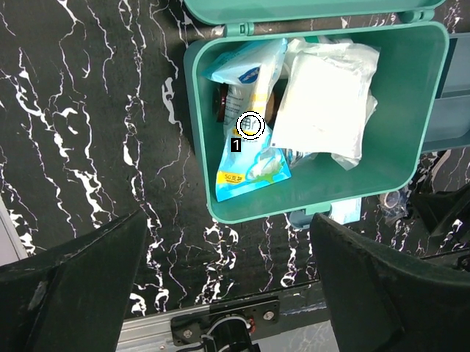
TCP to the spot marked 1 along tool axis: 0.124 m.
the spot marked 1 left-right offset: Right: 0.019 m.
